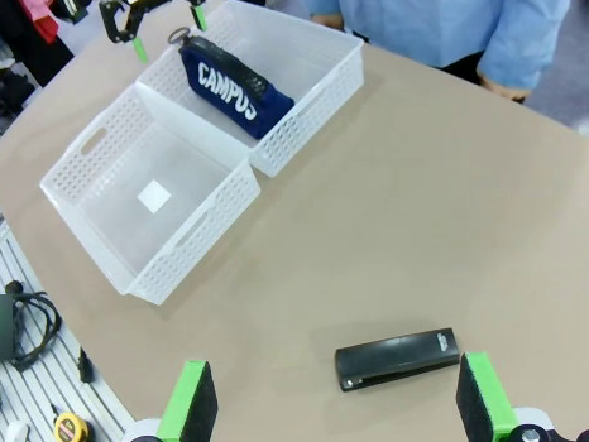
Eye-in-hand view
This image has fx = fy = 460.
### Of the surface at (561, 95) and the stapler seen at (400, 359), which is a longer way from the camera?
the surface at (561, 95)

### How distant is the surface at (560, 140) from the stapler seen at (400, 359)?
13.2 inches

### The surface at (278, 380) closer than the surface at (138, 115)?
yes

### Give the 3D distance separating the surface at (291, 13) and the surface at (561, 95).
57.7 inches

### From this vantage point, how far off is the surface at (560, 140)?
19.2 inches

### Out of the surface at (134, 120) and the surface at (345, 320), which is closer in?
the surface at (345, 320)

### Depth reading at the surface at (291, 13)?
91.9 inches

